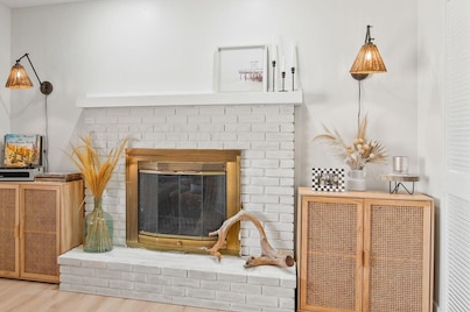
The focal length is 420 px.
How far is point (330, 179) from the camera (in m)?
3.082
